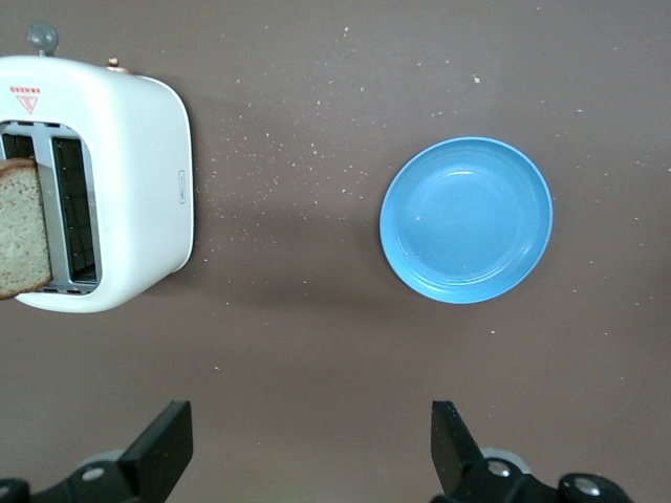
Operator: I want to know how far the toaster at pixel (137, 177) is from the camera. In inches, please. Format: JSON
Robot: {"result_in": 14.3}
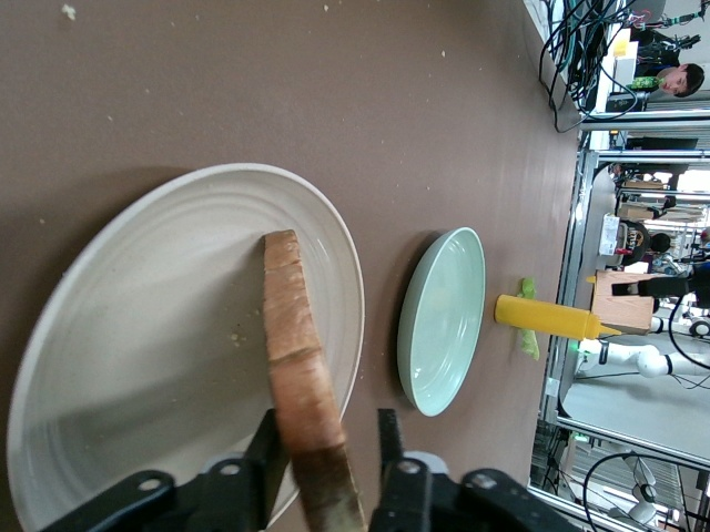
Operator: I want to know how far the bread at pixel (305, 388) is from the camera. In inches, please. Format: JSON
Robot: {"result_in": 5.9}
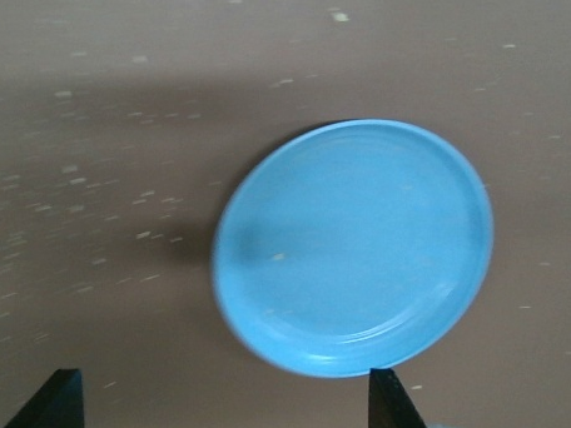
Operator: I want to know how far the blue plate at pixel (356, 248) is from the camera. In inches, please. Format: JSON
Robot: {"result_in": 14.3}
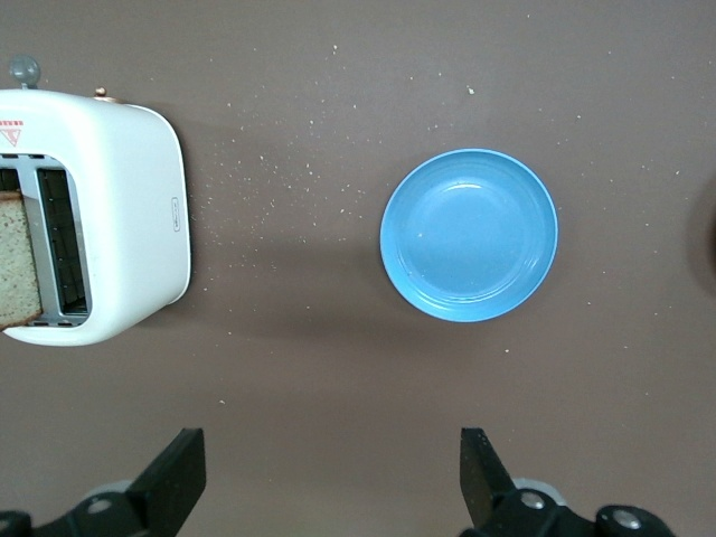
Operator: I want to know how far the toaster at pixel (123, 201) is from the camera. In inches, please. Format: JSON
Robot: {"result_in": 14.9}
